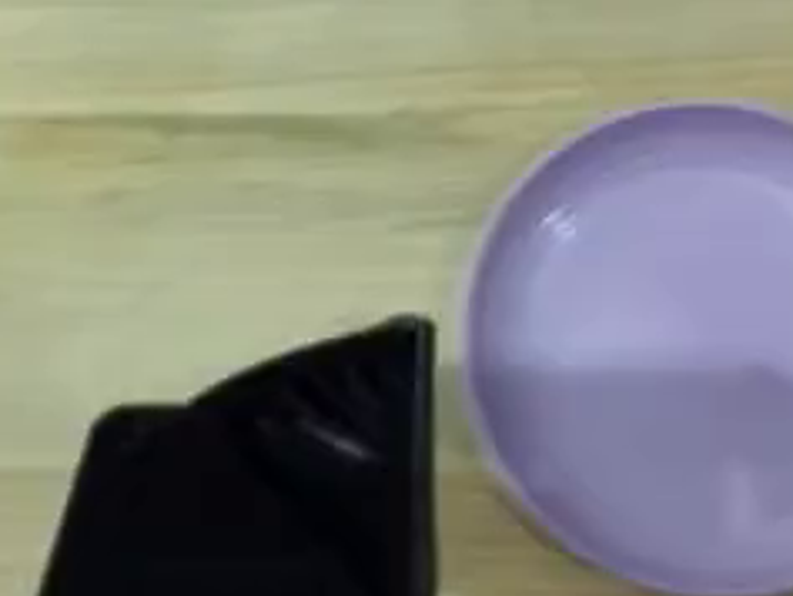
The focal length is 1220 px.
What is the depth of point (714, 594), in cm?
41.0
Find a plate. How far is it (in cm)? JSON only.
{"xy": [714, 303], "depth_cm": 44.9}
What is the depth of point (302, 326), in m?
0.459
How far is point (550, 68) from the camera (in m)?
0.474
